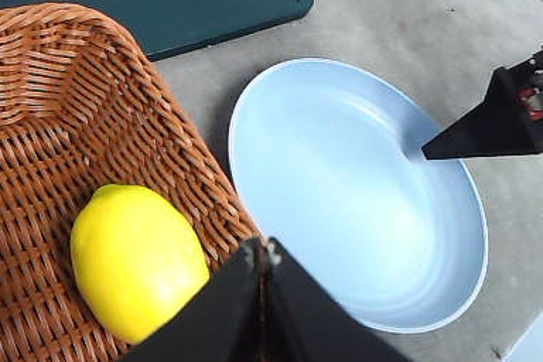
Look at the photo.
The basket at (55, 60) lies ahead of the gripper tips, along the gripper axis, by 21.8 centimeters.
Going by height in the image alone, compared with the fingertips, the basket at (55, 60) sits higher.
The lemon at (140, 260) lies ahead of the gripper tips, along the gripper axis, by 12.3 centimeters.
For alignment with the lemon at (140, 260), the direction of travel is left.
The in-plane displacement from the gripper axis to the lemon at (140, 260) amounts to 5.2 centimeters to the left and 7.7 centimeters down.
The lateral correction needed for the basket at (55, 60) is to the left.
